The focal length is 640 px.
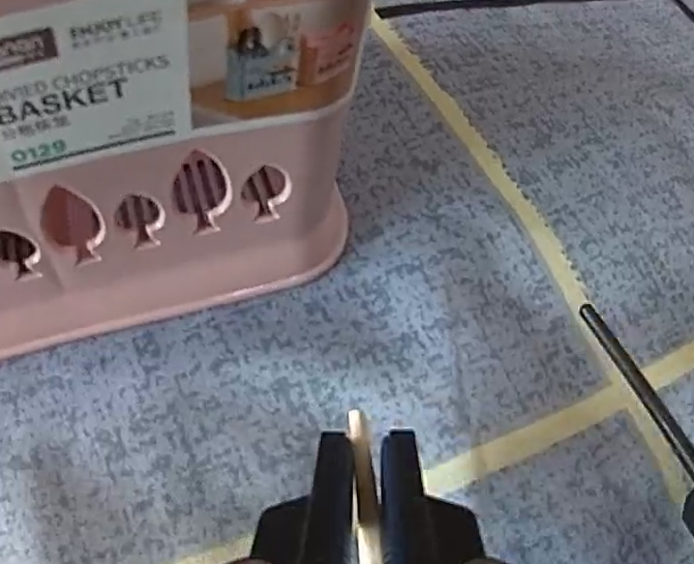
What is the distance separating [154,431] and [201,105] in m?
0.07

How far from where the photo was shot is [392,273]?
0.533ft

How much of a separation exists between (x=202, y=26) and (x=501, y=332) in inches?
4.11

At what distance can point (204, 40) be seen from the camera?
9.3cm

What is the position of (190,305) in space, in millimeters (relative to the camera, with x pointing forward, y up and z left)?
(151, -6, 38)

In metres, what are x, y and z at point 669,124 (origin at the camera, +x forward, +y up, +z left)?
(0.209, 0.059, -0.119)

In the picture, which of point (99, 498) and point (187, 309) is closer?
point (99, 498)

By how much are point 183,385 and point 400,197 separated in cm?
7.9

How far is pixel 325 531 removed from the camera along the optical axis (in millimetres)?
89

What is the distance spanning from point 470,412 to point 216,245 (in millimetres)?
70

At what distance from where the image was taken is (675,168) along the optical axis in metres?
0.20

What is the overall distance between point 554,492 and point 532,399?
2.4 cm

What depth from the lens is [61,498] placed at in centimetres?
12.4

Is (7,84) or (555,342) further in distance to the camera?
(555,342)

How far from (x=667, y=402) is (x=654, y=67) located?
0.14 meters

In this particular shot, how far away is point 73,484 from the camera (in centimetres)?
12.6

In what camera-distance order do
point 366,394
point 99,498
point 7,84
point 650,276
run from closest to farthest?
point 7,84 < point 99,498 < point 366,394 < point 650,276

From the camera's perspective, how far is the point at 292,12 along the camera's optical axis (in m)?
0.10

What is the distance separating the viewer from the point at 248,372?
0.476 feet

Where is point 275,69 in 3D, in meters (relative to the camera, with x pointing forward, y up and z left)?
(0.104, 0.036, 0.012)

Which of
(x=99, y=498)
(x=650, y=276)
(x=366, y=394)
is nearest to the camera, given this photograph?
(x=99, y=498)

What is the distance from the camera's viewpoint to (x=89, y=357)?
5.57 inches

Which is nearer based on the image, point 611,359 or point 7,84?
point 7,84
